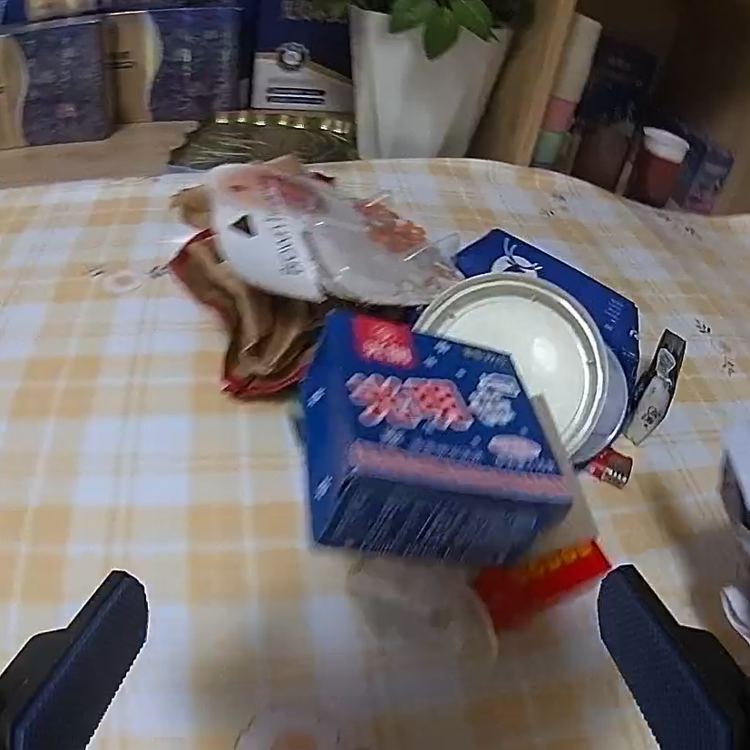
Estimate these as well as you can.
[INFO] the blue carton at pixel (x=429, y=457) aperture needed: 91 millimetres.
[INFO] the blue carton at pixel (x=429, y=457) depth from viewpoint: 171 millimetres.
